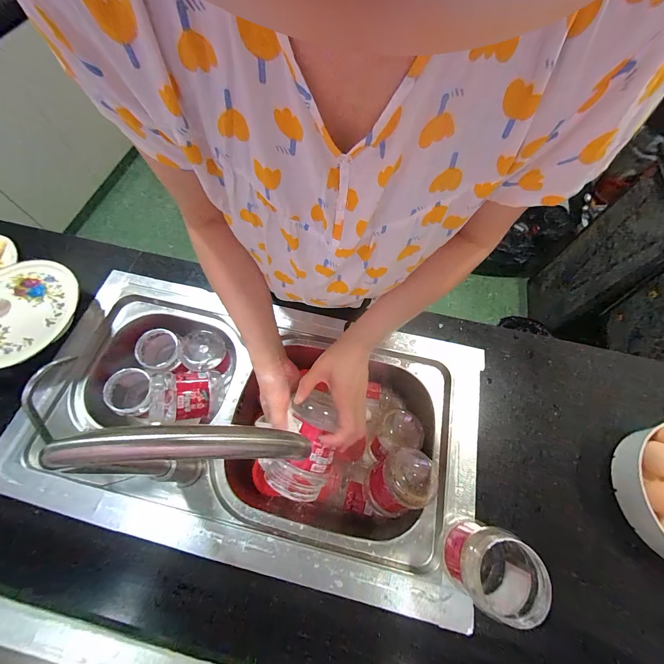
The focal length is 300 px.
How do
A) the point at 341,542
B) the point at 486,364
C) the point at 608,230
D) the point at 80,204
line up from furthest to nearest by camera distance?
the point at 80,204, the point at 608,230, the point at 486,364, the point at 341,542

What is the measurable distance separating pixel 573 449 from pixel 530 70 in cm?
60.5

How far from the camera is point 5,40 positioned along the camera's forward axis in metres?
1.116

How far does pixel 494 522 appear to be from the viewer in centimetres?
46.6

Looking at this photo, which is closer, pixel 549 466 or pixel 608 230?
pixel 549 466

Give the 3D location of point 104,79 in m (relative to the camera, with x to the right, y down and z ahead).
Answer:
(-0.148, -0.164, 0.193)

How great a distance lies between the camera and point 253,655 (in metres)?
0.505

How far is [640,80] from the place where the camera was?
0.177 meters

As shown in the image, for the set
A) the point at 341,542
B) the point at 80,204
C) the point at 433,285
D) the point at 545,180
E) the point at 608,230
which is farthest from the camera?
the point at 80,204

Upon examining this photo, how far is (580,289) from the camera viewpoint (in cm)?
107.7

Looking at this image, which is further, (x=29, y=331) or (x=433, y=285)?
(x=29, y=331)

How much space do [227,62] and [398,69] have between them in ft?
0.347

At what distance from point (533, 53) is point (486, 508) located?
1.819ft

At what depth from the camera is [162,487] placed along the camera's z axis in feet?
1.593

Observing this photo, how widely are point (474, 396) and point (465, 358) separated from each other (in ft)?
0.250

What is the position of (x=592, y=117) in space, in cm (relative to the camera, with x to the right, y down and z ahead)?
(17.6, -14.4, 20.0)

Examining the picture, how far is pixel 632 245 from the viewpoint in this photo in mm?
924

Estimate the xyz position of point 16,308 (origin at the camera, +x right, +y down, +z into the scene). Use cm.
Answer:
(-54.1, -4.0, 51.1)

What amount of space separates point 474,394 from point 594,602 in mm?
393

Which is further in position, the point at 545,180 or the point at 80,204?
the point at 80,204

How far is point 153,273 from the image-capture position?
0.655 m

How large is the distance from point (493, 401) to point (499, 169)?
1.473 feet

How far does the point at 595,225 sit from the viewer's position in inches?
43.00
